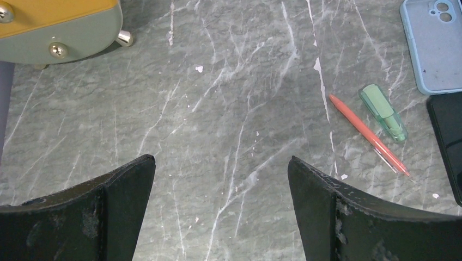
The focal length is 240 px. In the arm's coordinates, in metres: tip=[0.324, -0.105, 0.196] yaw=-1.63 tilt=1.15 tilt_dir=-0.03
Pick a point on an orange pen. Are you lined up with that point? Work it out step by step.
Orange pen: pixel (381, 149)
Going straight down, the gripper lands at: (235, 178)
Error right in the picture ≈ 0.192 m
Error up in the picture ≈ 0.036 m
Picture right, in the arm's axes = (cos(yaw), sin(yaw)) = (cos(-1.63), sin(-1.63)) = (-0.059, -0.998)
Picture up, in the arm's axes = (-sin(yaw), cos(yaw)) = (0.998, -0.059)
Move = error right × picture right + error up × picture up = 0.192 × (-0.059, -0.998) + 0.036 × (0.998, -0.059) = (0.025, -0.194) m
Goal = tip + move = (0.324, -0.105) + (0.025, -0.194) = (0.349, -0.299) m
Distance to move = √(0.025² + (-0.194)²) = 0.196 m
Lined up (within 0.02 m)? 0.196 ≥ 0.02, so no
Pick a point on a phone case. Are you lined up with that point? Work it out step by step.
Phone case: pixel (430, 17)
Going straight down, the gripper lands at: (235, 178)
Error right in the picture ≈ 0.288 m
Error up in the picture ≈ 0.231 m
Picture right, in the arm's axes = (cos(yaw), sin(yaw)) = (cos(-1.63), sin(-1.63)) = (-0.059, -0.998)
Picture up, in the arm's axes = (-sin(yaw), cos(yaw)) = (0.998, -0.059)
Move = error right × picture right + error up × picture up = 0.288 × (-0.059, -0.998) + 0.231 × (0.998, -0.059) = (0.214, -0.301) m
Goal = tip + move = (0.324, -0.105) + (0.214, -0.301) = (0.538, -0.406) m
Distance to move = √(0.214² + (-0.301)²) = 0.369 m
Lined up (within 0.02 m)? 0.369 ≥ 0.02, so no
